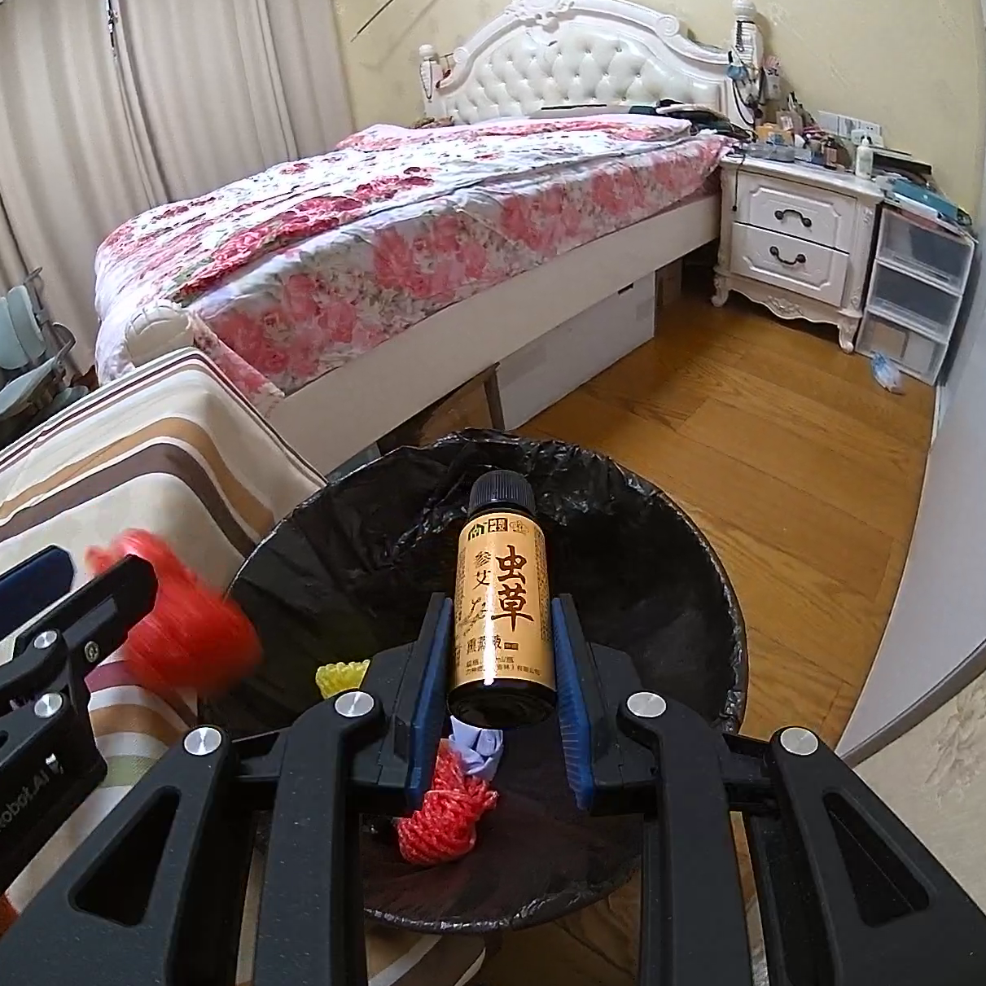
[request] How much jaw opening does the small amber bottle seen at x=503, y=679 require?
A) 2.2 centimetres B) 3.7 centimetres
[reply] A) 2.2 centimetres
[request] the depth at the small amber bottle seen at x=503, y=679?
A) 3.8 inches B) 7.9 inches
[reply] A) 3.8 inches
